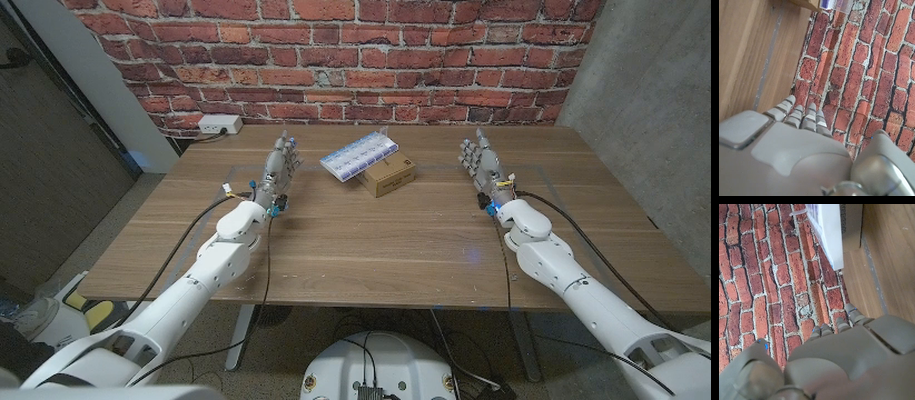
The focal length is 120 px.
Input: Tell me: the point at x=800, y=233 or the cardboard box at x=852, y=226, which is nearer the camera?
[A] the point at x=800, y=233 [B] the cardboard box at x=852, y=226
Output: [B] the cardboard box at x=852, y=226
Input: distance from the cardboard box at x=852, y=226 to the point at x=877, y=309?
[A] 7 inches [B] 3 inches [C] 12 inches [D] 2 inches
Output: [A] 7 inches
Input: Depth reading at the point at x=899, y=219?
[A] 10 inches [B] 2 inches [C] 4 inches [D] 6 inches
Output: [D] 6 inches
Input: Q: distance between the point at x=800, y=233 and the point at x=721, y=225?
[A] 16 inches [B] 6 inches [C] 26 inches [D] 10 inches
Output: [A] 16 inches
